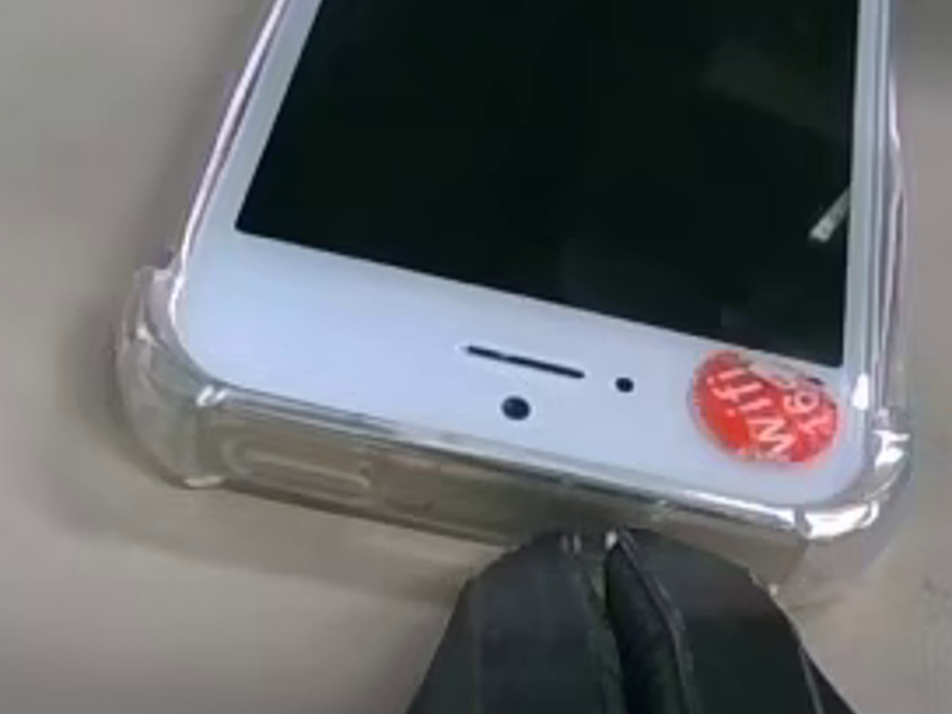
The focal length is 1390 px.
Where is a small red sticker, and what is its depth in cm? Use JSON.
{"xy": [768, 411], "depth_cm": 10.8}
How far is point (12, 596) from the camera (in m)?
0.099
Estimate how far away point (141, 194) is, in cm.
12.3
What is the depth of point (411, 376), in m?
0.105
